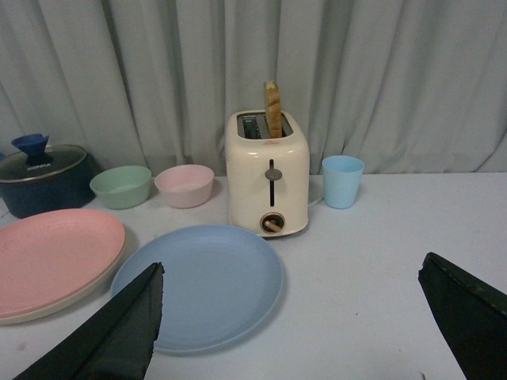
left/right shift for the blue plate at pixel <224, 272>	2.0 in left
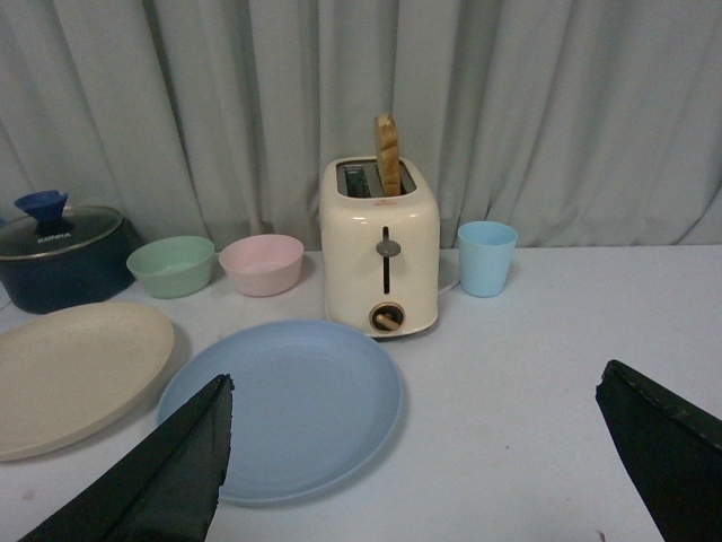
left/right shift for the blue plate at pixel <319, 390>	2.0 in left
